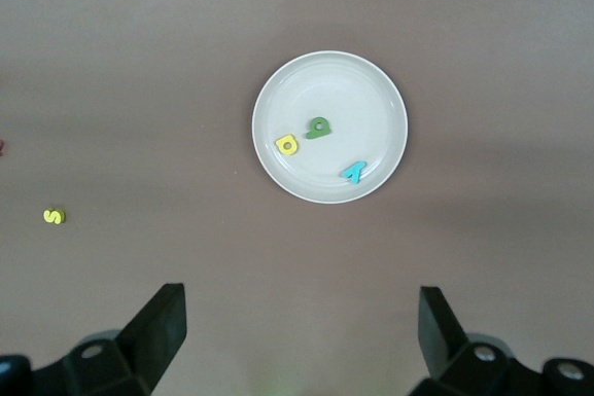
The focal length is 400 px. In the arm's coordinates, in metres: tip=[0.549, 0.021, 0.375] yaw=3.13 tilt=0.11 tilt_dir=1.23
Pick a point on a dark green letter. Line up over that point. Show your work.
Dark green letter: at (320, 126)
Where the gripper would land: (330, 134)
Gap right in the image ≈ -0.013 m
Gap up in the image ≈ 0.011 m
Image right, in the arm's axes = (cos(yaw), sin(yaw)) = (cos(3.13), sin(3.13)) = (-1.000, 0.012)
Image up, in the arm's axes = (-sin(yaw), cos(yaw)) = (-0.012, -1.000)
Move = gap right × image right + gap up × image up = -0.013 × (-1.000, 0.012) + 0.011 × (-0.012, -1.000) = (0.013, -0.011) m
New position = tip + move = (0.549, 0.021) + (0.013, -0.011) = (0.562, 0.010) m
Distance to move = √(0.013² + (-0.011)²) = 0.017 m
Lined up already (within 0.02 m)? 0.017 < 0.02, so yes
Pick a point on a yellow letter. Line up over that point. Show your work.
Yellow letter: at (287, 145)
Where the gripper would land: (330, 134)
Gap right in the image ≈ -0.058 m
Gap up in the image ≈ -0.015 m
Image right, in the arm's axes = (cos(yaw), sin(yaw)) = (cos(3.13), sin(3.13)) = (-1.000, 0.012)
Image up, in the arm's axes = (-sin(yaw), cos(yaw)) = (-0.012, -1.000)
Move = gap right × image right + gap up × image up = -0.058 × (-1.000, 0.012) + (-0.015) × (-0.012, -1.000) = (0.058, 0.014) m
New position = tip + move = (0.549, 0.021) + (0.058, 0.014) = (0.607, 0.035) m
Distance to move = √(0.058² + 0.014²) = 0.060 m
Lined up already (within 0.02 m)? 0.060 ≥ 0.02, so no
